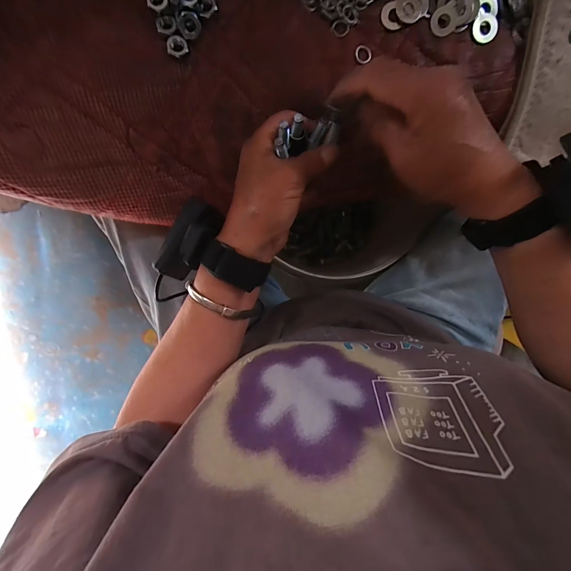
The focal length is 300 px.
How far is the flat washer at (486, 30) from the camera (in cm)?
25.9
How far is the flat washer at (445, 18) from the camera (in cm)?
25.6
